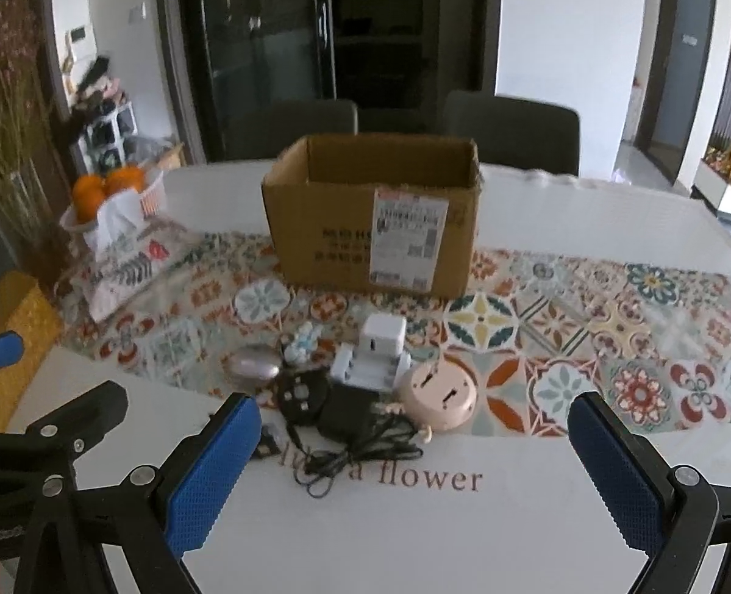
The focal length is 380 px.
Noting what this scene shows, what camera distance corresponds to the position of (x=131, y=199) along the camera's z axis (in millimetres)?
491

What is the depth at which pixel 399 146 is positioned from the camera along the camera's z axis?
18.24 inches

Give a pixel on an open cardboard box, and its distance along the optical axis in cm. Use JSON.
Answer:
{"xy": [375, 216], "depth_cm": 38.3}

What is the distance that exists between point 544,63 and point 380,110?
0.865 meters

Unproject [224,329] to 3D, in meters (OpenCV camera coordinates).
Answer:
(-0.178, 0.041, 0.450)

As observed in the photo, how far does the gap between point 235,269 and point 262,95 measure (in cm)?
149.1

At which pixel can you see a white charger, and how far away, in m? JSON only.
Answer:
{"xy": [375, 354], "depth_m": 0.383}

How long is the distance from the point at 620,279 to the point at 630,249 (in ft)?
0.310

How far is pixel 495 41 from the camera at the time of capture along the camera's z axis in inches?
45.45

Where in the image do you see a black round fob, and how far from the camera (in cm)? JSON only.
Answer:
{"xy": [302, 393], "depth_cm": 34.4}

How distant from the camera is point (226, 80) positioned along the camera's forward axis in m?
1.595

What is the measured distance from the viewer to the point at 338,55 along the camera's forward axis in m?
1.575

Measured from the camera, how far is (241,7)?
4.309ft

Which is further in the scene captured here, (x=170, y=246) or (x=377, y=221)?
(x=170, y=246)

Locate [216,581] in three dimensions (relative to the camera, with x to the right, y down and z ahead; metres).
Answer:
(-0.138, 0.242, 0.236)

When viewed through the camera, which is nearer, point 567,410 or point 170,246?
point 567,410

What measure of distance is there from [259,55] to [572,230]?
165.0 centimetres

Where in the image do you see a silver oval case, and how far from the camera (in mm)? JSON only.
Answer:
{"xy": [255, 363], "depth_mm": 372}

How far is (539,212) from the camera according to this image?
0.589 m

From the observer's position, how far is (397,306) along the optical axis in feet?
1.485

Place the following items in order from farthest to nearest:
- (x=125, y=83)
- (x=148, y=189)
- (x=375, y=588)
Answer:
(x=125, y=83), (x=148, y=189), (x=375, y=588)
